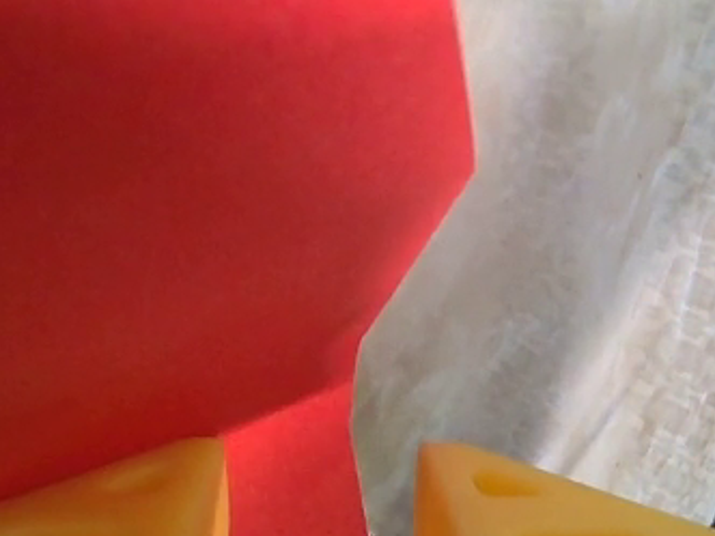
Q1. does the tool need to go right to center on the paper located at x=29, y=33
(yes/no)
A1. no

Q2. To line the tool tip up with the paper located at x=29, y=33, do you move up or down in the image?
A2. up

